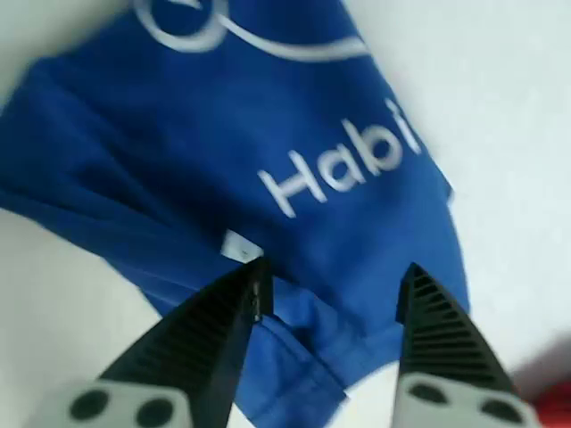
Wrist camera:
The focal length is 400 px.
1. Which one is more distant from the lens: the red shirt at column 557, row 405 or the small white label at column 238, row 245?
red shirt
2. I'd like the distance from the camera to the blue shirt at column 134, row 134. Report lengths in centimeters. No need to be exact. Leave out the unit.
15
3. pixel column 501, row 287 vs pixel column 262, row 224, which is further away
pixel column 501, row 287
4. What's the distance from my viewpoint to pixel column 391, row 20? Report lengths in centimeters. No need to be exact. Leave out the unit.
15
